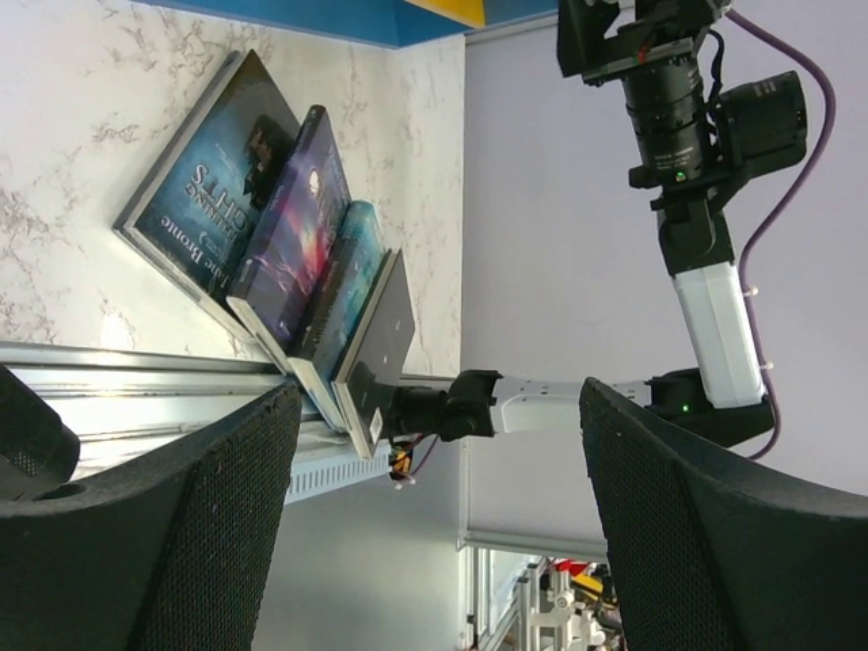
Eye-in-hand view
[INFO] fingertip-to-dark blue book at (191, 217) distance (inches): 13.2
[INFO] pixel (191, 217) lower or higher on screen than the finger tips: higher
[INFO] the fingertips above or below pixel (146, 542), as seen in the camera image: above
